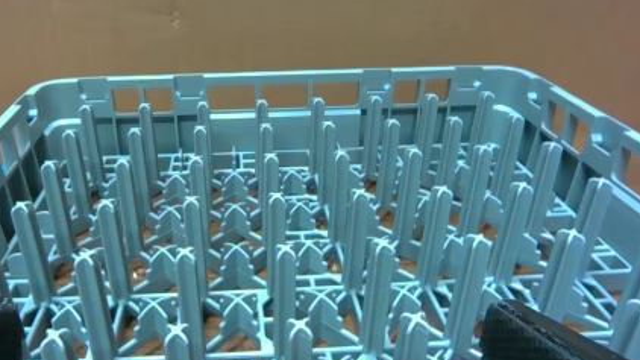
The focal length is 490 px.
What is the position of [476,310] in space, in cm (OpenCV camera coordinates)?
(9.3, 7.8, 32.0)

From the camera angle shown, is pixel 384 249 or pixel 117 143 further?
pixel 117 143

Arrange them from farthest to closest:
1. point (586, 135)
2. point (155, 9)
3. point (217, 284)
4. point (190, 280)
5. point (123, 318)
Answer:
1. point (155, 9)
2. point (586, 135)
3. point (217, 284)
4. point (123, 318)
5. point (190, 280)

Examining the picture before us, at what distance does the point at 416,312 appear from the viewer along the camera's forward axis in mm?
347

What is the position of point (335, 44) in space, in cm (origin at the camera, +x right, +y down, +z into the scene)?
(1.7, -16.0, 58.1)

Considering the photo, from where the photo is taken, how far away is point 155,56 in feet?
1.886

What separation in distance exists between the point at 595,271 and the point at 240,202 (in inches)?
11.07

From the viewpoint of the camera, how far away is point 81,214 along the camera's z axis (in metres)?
0.402

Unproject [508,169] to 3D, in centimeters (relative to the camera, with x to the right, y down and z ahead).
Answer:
(17.4, -1.1, 49.0)

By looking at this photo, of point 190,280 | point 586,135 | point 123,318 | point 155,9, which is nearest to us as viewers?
point 190,280

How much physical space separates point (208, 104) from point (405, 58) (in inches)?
9.83

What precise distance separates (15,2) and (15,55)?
0.068 m

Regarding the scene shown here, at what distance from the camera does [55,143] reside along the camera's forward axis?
1.467 ft

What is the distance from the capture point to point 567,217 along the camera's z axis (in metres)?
0.447

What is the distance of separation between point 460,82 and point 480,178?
0.152 metres

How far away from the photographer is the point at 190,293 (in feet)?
0.929

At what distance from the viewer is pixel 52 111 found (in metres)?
0.448

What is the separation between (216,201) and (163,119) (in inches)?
4.24

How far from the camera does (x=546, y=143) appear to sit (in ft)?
1.436

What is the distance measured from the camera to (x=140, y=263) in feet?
1.236

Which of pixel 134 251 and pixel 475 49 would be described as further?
pixel 475 49

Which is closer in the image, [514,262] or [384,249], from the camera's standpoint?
[384,249]

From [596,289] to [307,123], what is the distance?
0.275 meters
